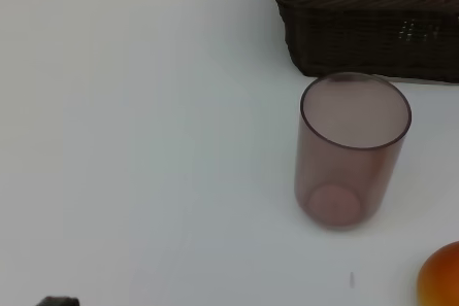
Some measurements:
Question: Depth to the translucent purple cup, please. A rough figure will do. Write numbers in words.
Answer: Four hundred thirty-eight millimetres

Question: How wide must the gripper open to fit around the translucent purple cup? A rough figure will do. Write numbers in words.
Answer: Sixty-four millimetres

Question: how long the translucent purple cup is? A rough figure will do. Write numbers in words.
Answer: One hundred ten millimetres

